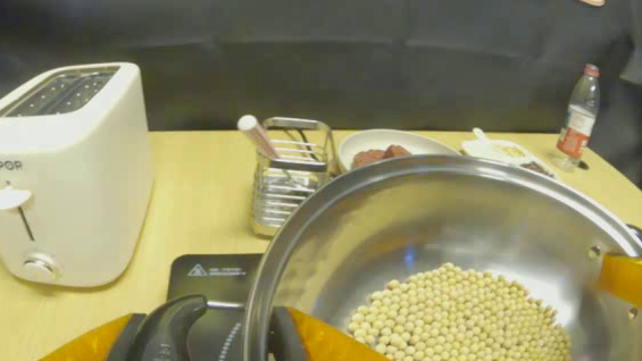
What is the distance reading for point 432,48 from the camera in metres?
0.63

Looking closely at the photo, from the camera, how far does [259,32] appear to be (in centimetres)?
52.5

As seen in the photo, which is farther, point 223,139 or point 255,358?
point 223,139

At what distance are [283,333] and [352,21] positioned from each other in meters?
0.57

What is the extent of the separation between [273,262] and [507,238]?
0.20 metres

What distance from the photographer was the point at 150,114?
1.793ft

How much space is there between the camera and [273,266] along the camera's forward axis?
15.9 centimetres

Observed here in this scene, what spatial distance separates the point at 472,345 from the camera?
0.657 feet

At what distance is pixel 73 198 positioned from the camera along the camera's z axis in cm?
21.9

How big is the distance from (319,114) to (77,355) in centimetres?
60.2

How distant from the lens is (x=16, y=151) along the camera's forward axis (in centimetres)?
18.0

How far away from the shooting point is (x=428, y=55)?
63.5 centimetres

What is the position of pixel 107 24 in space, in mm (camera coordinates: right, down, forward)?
(-305, -272, 428)

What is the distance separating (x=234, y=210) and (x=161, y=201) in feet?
0.31

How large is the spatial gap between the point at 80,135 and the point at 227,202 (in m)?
0.24

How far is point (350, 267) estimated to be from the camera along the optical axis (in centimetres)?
22.7

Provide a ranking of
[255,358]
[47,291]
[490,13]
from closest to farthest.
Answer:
[255,358], [47,291], [490,13]

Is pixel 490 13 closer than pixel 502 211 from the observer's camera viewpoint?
No

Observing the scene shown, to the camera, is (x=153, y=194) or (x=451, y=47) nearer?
(x=153, y=194)

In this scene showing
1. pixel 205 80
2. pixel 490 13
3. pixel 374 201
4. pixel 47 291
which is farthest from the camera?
pixel 490 13

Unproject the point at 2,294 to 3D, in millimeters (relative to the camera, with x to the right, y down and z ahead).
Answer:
(-294, 140, 236)

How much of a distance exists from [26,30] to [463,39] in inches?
30.74

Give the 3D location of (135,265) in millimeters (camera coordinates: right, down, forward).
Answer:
(-180, 101, 322)
